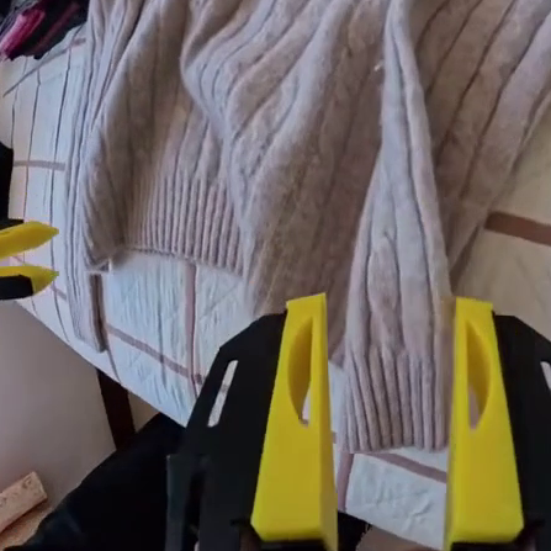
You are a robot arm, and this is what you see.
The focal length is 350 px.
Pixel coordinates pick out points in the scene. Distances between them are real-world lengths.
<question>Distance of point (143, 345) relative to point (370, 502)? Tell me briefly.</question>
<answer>0.275 m</answer>
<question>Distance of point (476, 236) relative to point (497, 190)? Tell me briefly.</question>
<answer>0.027 m</answer>
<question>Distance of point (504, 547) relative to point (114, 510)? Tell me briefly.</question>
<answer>0.419 m</answer>
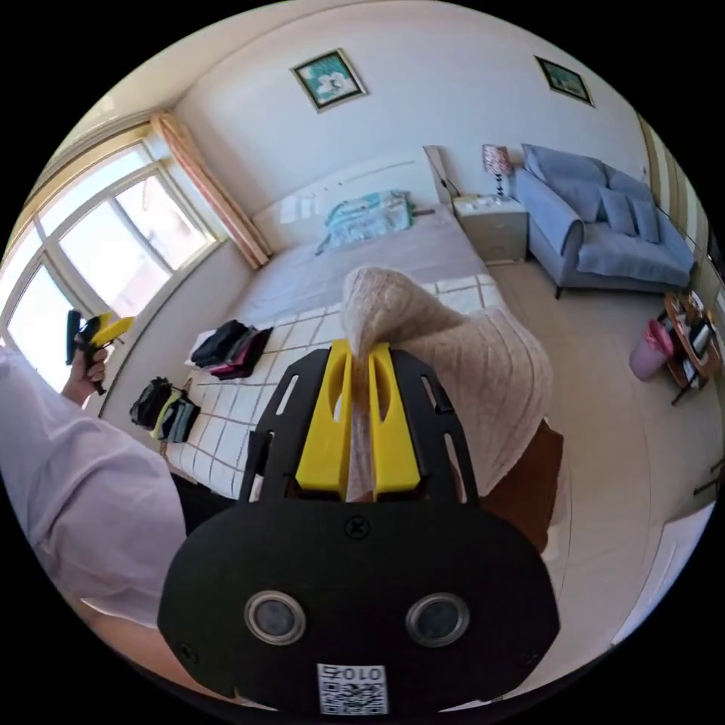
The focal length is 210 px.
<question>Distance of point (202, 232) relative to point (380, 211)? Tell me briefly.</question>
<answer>1.848 m</answer>
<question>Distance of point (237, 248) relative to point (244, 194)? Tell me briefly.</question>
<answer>0.599 m</answer>
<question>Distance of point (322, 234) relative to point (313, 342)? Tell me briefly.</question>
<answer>1.498 m</answer>
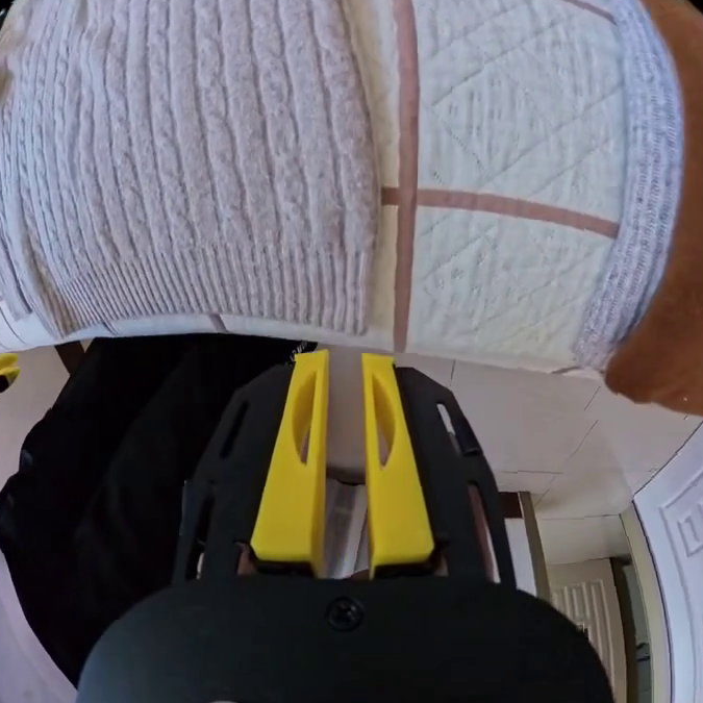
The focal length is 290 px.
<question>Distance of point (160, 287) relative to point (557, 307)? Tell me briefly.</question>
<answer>0.319 m</answer>
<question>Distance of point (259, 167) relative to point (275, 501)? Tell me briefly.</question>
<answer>0.187 m</answer>
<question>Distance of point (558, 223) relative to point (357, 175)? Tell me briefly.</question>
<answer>0.130 m</answer>
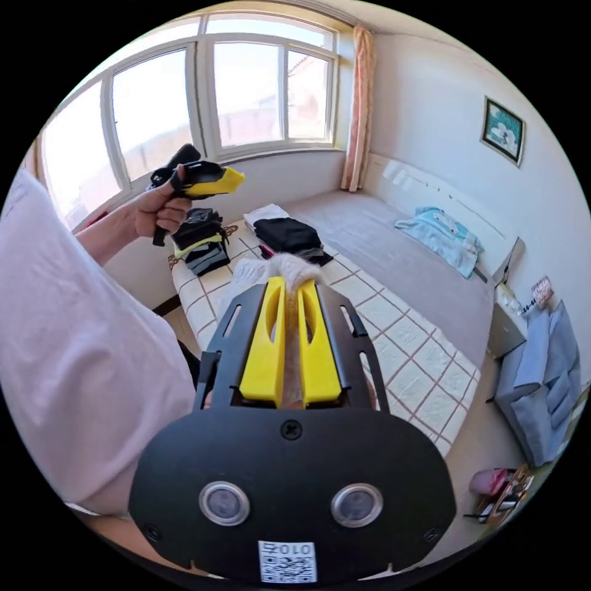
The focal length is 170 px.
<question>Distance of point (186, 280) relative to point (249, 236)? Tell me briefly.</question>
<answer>0.494 m</answer>
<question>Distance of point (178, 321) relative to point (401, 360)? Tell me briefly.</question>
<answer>1.676 m</answer>
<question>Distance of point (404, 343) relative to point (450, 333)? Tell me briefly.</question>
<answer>0.330 m</answer>
